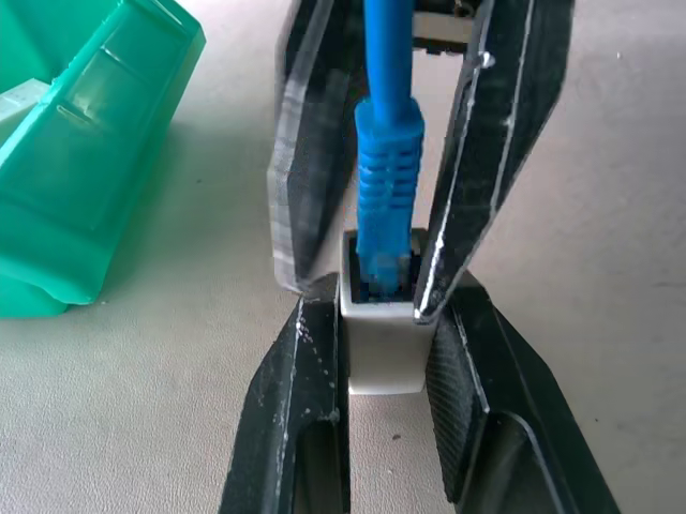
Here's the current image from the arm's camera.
Looking through the camera, the point at [400, 258] is about 7 centimeters away.
The coupler seen at [381, 344] has a depth from the camera of 8 centimeters.
The distance of the point at [400, 258] from the point at [213, 345] is about 6 centimeters.
The camera is separated from the point at [373, 389] by 9 centimeters.
